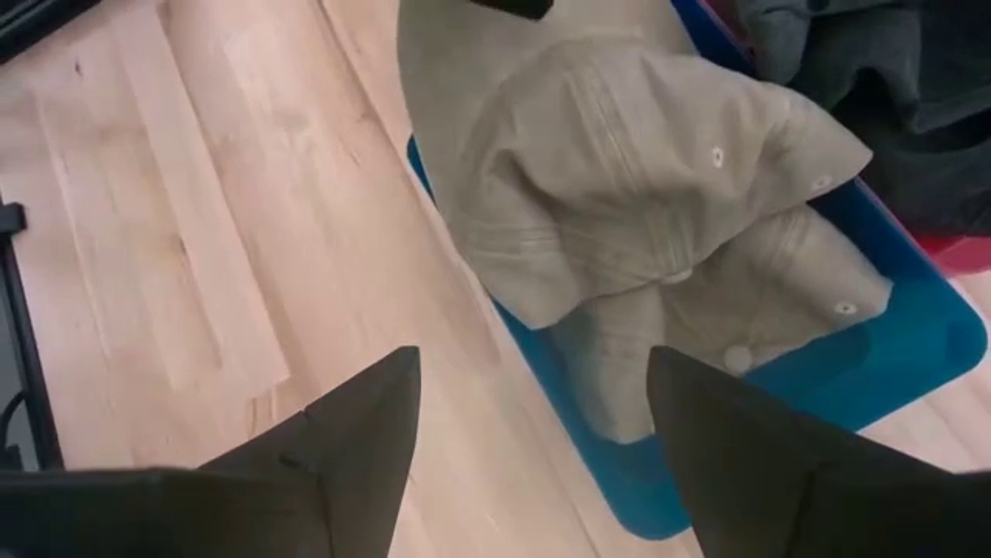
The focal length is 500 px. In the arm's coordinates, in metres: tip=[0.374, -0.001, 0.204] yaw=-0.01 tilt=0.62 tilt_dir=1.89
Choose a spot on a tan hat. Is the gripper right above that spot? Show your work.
Tan hat: at (785, 285)
Where the gripper would land: (582, 386)
Offset right in the image ~ 0.107 m
Offset up in the image ~ 0.050 m
Image right, in the arm's axes = (cos(yaw), sin(yaw)) = (cos(-0.01), sin(-0.01)) = (1.000, -0.010)
Image up, in the arm's axes = (-sin(yaw), cos(yaw)) = (0.010, 1.000)
Move = offset right * image right + offset up * image up = 0.107 * (1.000, -0.010) + 0.050 * (0.010, 1.000) = (0.107, 0.049) m
Target = tip + move = (0.374, -0.001) + (0.107, 0.049) = (0.481, 0.048) m
Distance to move = sqrt(0.107**2 + 0.049**2) = 0.118 m
Lined up (within 0.02 m)? 0.118 >= 0.02, so no
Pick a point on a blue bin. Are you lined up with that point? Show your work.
Blue bin: at (855, 374)
Where the gripper would land: (582, 386)
Offset right in the image ~ 0.151 m
Offset up in the image ~ 0.007 m
Image right, in the arm's axes = (cos(yaw), sin(yaw)) = (cos(-0.01), sin(-0.01)) = (1.000, -0.010)
Image up, in the arm's axes = (-sin(yaw), cos(yaw)) = (0.010, 1.000)
Move = offset right * image right + offset up * image up = 0.151 * (1.000, -0.010) + 0.007 * (0.010, 1.000) = (0.151, 0.005) m
Target = tip + move = (0.374, -0.001) + (0.151, 0.005) = (0.525, 0.004) m
Distance to move = sqrt(0.151**2 + 0.005**2) = 0.151 m
Lined up (within 0.02 m)? 0.151 >= 0.02, so no
